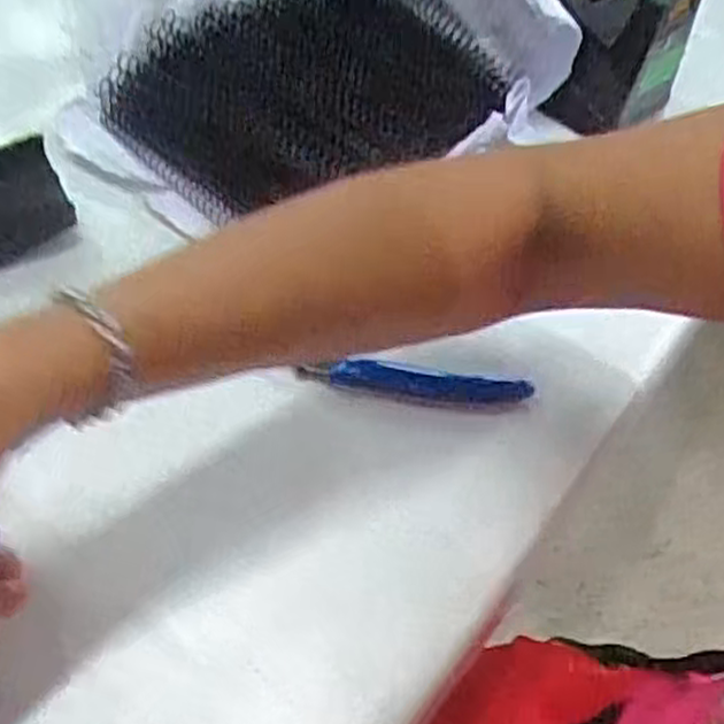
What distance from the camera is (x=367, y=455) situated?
383 mm

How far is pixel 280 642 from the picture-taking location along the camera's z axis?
31.9 centimetres

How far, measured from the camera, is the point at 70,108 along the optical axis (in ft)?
1.671

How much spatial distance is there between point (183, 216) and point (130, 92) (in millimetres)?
96

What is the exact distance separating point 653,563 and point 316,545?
3.681ft

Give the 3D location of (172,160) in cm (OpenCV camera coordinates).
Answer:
(-10.9, -11.6, 49.5)

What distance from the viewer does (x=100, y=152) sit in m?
0.489

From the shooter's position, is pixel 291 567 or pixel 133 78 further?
pixel 133 78

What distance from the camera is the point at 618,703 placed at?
486 mm

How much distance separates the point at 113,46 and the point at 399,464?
31.6 cm

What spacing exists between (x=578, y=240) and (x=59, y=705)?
0.246 metres

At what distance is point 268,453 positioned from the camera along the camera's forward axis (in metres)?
0.377

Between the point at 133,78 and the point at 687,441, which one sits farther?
the point at 687,441

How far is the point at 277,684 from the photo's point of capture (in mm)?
310

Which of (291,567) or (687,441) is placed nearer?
(291,567)

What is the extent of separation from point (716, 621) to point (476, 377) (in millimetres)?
1068

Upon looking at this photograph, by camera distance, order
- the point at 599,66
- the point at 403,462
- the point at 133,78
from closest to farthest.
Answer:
the point at 403,462 < the point at 133,78 < the point at 599,66

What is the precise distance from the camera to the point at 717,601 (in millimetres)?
1310

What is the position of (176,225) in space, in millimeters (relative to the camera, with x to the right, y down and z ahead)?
(-101, -74, 464)

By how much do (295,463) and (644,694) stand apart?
26.1 centimetres

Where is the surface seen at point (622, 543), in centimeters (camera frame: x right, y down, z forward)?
(40.6, 28.3, 135.5)

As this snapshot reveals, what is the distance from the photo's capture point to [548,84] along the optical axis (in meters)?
0.564

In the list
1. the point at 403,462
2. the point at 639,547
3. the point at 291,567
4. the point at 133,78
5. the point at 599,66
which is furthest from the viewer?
the point at 639,547
